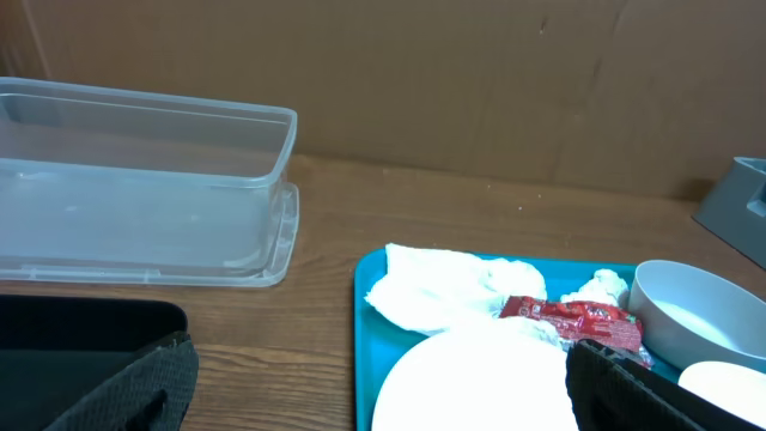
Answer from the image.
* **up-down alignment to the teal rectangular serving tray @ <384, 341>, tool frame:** down by 6 inches
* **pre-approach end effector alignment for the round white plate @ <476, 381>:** right by 3 inches, then down by 6 inches
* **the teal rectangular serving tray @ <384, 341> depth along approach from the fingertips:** 6 inches
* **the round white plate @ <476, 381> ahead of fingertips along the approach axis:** 5 inches
